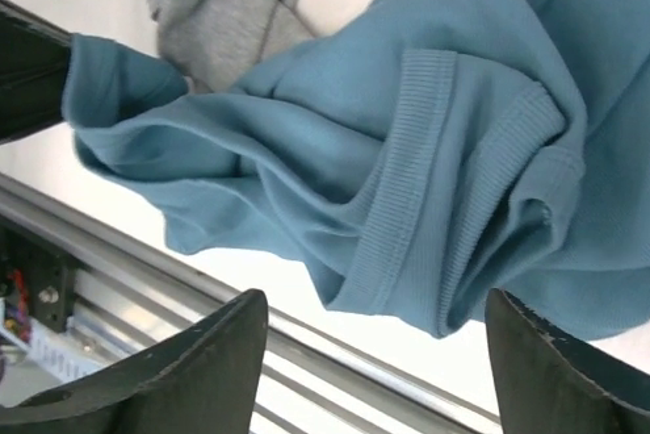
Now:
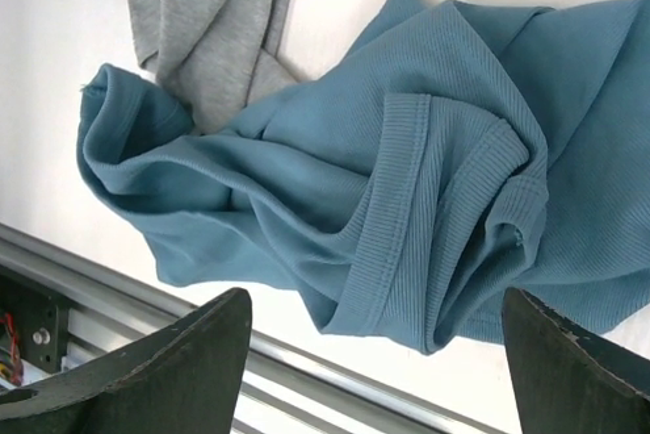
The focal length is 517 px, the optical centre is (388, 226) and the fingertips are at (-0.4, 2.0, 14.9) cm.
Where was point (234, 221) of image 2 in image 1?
[239, 187]
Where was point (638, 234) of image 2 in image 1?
out of view
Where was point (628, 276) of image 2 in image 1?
out of view
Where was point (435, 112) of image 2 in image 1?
[460, 71]
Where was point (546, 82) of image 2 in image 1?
[589, 42]
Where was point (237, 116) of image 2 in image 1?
[248, 72]
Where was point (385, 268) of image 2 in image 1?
[397, 244]
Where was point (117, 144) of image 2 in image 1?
[100, 109]
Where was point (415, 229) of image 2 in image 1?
[432, 202]
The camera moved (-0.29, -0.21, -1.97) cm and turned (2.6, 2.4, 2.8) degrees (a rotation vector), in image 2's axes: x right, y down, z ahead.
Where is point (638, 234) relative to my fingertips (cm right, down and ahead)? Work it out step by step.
In image 1: out of view, so can't triangulate
Depth by eye ≈ 19.7 cm
Right of the camera = (x − centre x) × depth ÷ focal length = (638 − 388) × 19.7 ÷ 517 = 9.5 cm
Down from the camera = (y − centre y) × depth ÷ focal length = (234 − 226) × 19.7 ÷ 517 = 0.3 cm
Offset = (right, down, depth) − fingertips = (9.5, 0.3, 19.7) − (-0.4, 2.0, 14.9) = (9.9, -1.7, 4.8) cm
If I closed now, would that point be between the fingertips? no
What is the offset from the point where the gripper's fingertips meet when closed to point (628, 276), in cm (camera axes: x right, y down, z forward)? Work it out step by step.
In image 1: out of view, so can't triangulate
Depth by eye ≈ 21.1 cm
Right of the camera = (x − centre x) × depth ÷ focal length = (628 − 388) × 21.1 ÷ 517 = 9.8 cm
Down from the camera = (y − centre y) × depth ÷ focal length = (276 − 226) × 21.1 ÷ 517 = 2.0 cm
Offset = (right, down, depth) − fingertips = (9.8, 2.0, 21.1) − (-0.4, 2.0, 14.9) = (10.2, 0.0, 6.2) cm
If I closed now, would that point be between the fingertips? no
